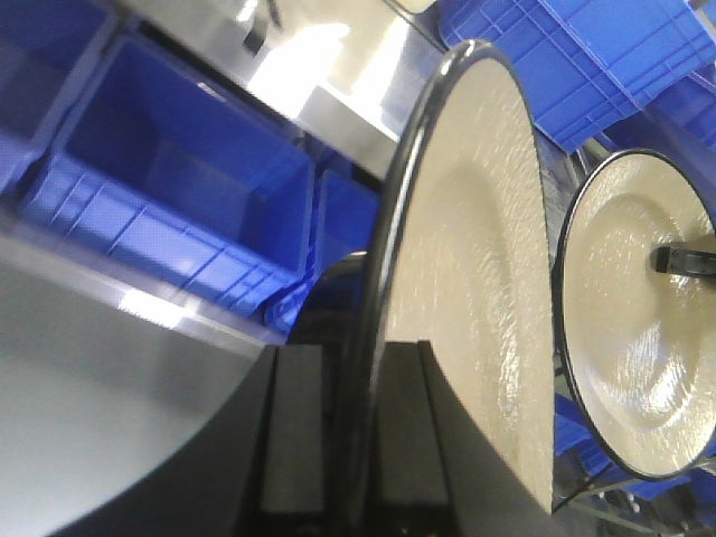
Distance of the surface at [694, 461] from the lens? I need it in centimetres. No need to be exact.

Its depth is about 38 centimetres.

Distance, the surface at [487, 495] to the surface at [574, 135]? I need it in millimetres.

Straight line: 1116 millimetres.

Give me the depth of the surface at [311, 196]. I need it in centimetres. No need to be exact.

The camera is 102 centimetres from the surface at [311, 196].

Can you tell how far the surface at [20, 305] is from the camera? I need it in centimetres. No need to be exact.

About 110 centimetres from the camera.

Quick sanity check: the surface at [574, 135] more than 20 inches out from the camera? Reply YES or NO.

YES

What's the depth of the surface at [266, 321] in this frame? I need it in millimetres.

Looks like 966 millimetres.

